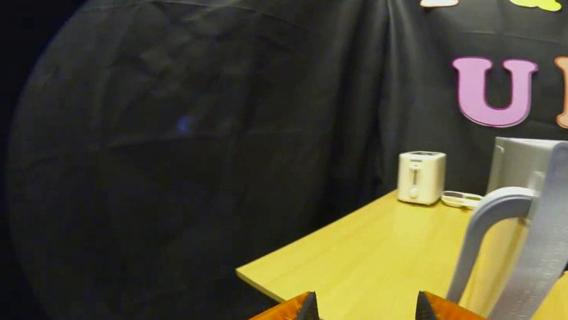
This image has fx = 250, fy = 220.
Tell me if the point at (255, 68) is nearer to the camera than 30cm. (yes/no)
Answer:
no
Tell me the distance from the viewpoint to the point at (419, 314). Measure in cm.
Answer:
9.8cm
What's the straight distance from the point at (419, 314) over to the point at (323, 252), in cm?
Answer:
32.6cm
